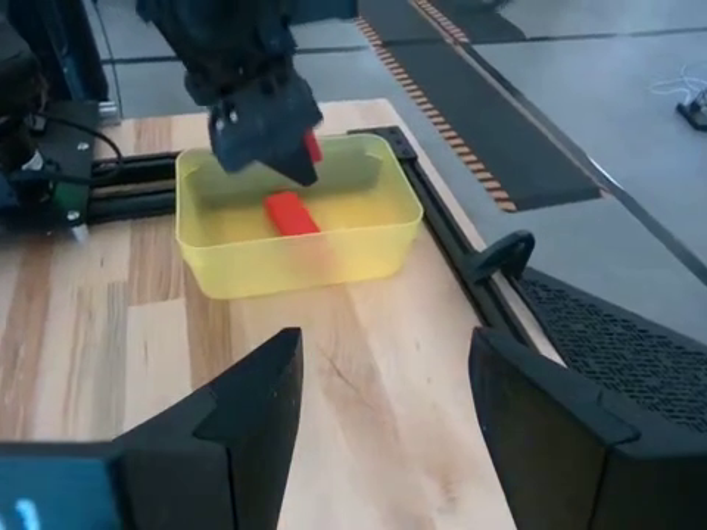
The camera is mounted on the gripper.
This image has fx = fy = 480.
<question>How much further along its pointing direction must the tool tip go to reach the level of the yellow tray @ (245, 262)? Give it in inches.</question>
<answer>9.5 in</answer>
<question>sideways move needed to align with the yellow tray @ (245, 262)? Give it in inches.</question>
<answer>left 3.3 in</answer>
